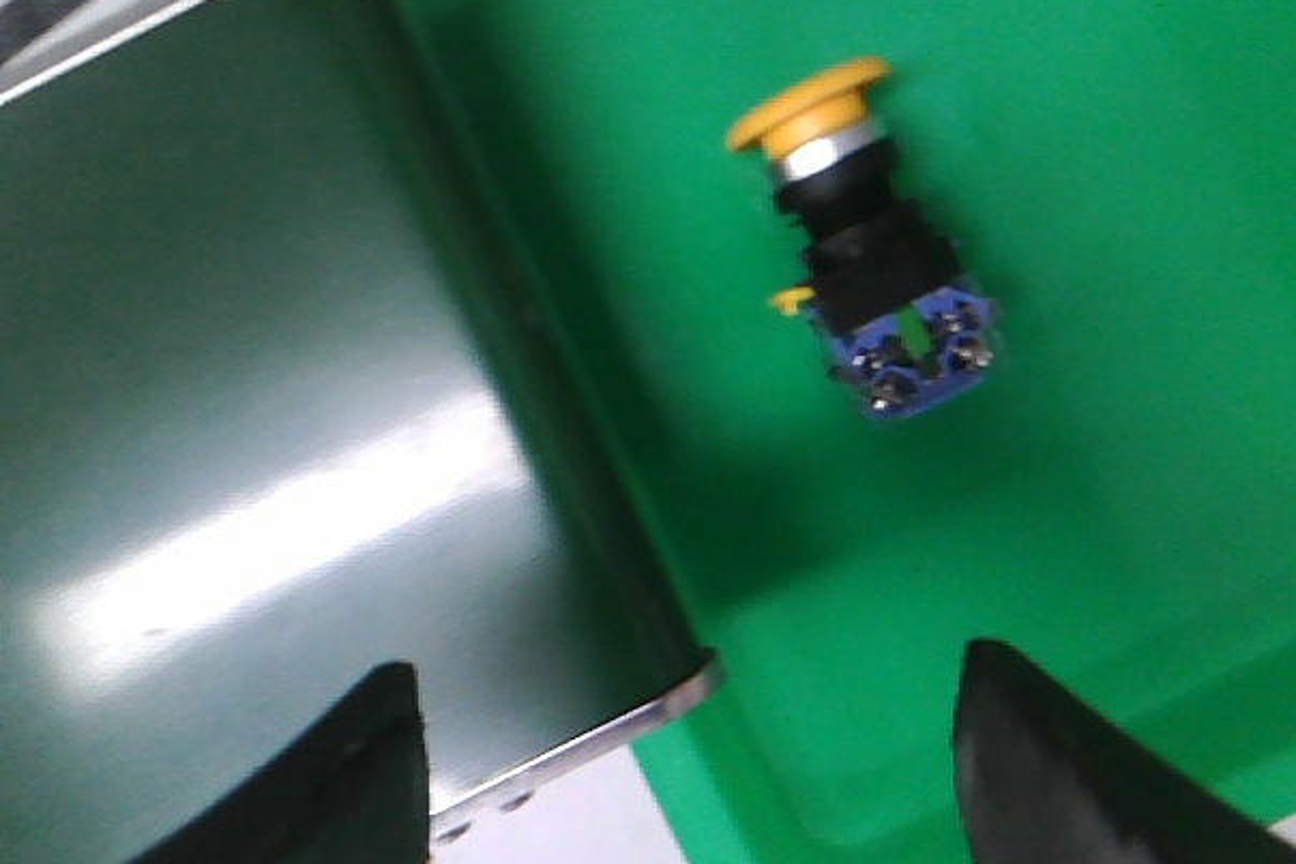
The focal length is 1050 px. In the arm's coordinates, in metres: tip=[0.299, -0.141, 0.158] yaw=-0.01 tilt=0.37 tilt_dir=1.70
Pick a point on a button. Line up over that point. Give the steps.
Button: at (872, 243)
Going straight down, the gripper lands at: (727, 576)
Offset right in the picture ≈ 0.034 m
Offset up in the picture ≈ 0.075 m
Picture right, in the arm's axes = (cos(yaw), sin(yaw)) = (cos(-0.01), sin(-0.01)) = (1.000, -0.010)
Picture up, in the arm's axes = (-sin(yaw), cos(yaw)) = (0.010, 1.000)
Move = offset right × picture right + offset up × picture up = 0.034 × (1.000, -0.010) + 0.075 × (0.010, 1.000) = (0.035, 0.075) m
Target = tip + move = (0.299, -0.141) + (0.035, 0.075) = (0.334, -0.066) m
Length of the move = √(0.035² + 0.075²) = 0.083 m
Lined up before the move (within 0.02 m)? 0.083 ≥ 0.02, so no
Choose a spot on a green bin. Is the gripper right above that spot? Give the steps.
Green bin: at (1202, 492)
Going straight down, the gripper lands at: (727, 576)
Offset right in the picture ≈ 0.116 m
Offset up in the picture ≈ 0.016 m
Picture right, in the arm's axes = (cos(yaw), sin(yaw)) = (cos(-0.01), sin(-0.01)) = (1.000, -0.010)
Picture up, in the arm's axes = (-sin(yaw), cos(yaw)) = (0.010, 1.000)
Move = offset right × picture right + offset up × picture up = 0.116 × (1.000, -0.010) + 0.016 × (0.010, 1.000) = (0.116, 0.015) m
Target = tip + move = (0.299, -0.141) + (0.116, 0.015) = (0.415, -0.126) m
Length of the move = √(0.116² + 0.015²) = 0.117 m
Lined up (within 0.02 m)? 0.117 ≥ 0.02, so no
